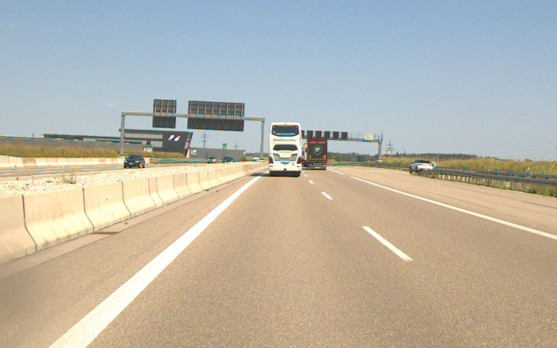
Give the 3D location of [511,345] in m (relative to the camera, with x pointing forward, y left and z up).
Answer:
(6.59, -1.91, -1.34)

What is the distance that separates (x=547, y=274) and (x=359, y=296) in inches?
129

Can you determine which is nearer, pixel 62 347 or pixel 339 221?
pixel 62 347

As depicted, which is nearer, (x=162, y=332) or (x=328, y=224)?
(x=162, y=332)

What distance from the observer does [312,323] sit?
7407mm

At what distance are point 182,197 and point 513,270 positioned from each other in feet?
61.0

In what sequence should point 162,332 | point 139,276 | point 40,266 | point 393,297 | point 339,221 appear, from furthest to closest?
point 339,221
point 40,266
point 139,276
point 393,297
point 162,332

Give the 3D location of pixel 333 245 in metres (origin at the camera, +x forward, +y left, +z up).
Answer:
(14.09, -0.96, -1.19)

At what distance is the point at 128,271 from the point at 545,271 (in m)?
5.62

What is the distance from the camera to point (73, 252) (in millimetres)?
12687

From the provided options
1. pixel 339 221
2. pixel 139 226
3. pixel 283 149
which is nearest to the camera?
pixel 139 226

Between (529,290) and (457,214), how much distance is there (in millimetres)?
12666

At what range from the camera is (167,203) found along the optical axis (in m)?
25.0

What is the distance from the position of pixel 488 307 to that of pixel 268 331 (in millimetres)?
2525

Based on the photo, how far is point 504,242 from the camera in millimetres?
14693

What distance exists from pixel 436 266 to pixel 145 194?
12.5 metres

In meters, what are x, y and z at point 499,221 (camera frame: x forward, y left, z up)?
(19.77, -5.44, -1.11)

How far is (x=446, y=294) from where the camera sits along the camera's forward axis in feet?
30.1

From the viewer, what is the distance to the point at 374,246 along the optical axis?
1395 cm

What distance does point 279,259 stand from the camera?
39.4ft

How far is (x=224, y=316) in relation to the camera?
7762 millimetres

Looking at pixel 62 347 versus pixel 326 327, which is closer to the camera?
pixel 62 347

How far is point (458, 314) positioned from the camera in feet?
25.8
